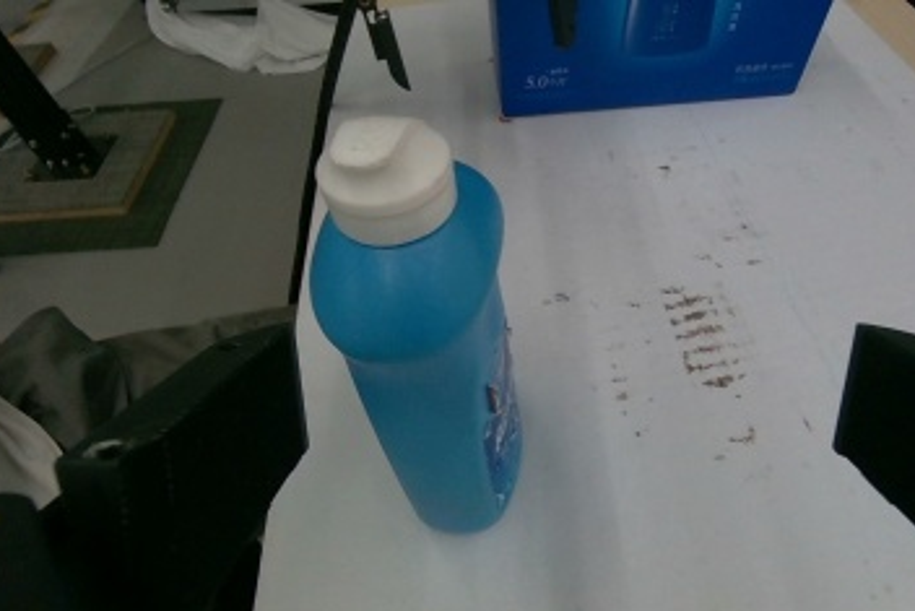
the white cap aperture needed: 31 millimetres.
the white cap at 386,175 → the bottle at 409,248 length: 21 millimetres.
